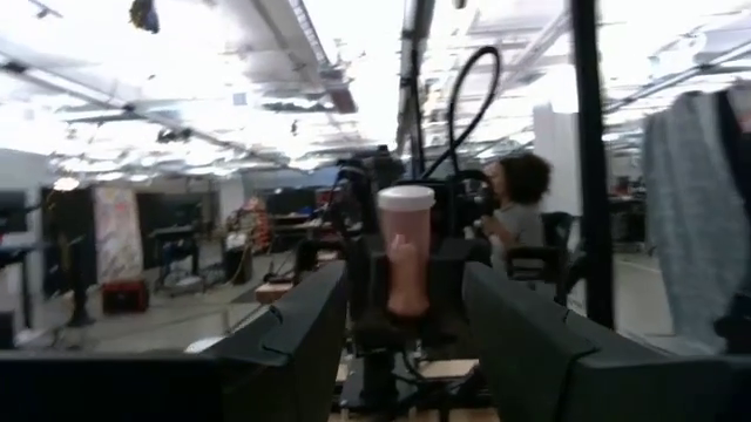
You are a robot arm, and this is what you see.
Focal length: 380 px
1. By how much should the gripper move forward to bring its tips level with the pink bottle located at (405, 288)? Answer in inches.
5
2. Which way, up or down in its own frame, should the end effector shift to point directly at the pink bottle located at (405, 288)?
down
